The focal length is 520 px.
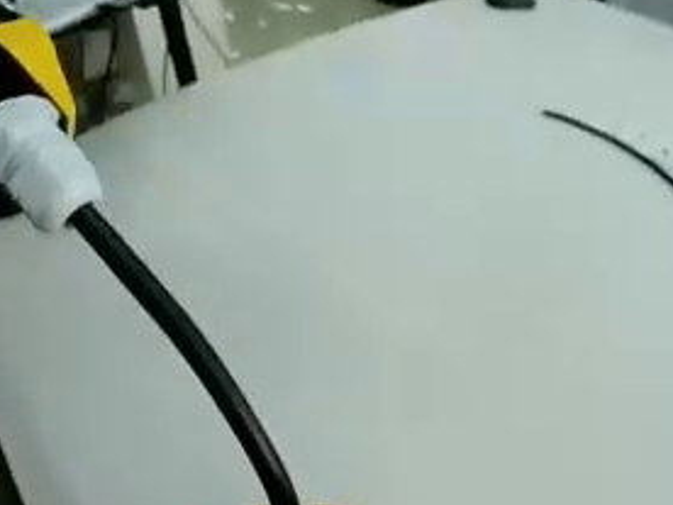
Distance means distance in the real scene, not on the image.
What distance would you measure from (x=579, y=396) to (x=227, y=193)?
12.37 inches

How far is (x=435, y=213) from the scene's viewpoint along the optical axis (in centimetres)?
39.4

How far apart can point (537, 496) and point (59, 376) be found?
0.952ft

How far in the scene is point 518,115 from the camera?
51.2cm

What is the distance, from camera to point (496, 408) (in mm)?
263

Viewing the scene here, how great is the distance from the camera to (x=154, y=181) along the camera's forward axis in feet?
1.50

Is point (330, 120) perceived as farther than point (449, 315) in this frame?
Yes

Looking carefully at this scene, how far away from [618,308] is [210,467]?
271 mm

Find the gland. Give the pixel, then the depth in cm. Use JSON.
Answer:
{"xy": [37, 167], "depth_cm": 9.4}

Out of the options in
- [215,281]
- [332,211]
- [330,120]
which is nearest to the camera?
[215,281]

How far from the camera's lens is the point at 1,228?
423 millimetres

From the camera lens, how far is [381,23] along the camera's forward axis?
77.6 centimetres

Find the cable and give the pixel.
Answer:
(203,374)

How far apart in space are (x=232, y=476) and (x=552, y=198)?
0.32 meters

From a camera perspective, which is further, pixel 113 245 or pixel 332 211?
pixel 332 211

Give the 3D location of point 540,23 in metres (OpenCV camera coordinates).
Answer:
(0.357, -0.388, 0.774)

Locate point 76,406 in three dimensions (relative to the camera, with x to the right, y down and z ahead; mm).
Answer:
(-156, 94, 275)

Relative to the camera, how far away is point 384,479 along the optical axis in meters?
0.24

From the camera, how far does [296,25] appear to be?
10.831ft
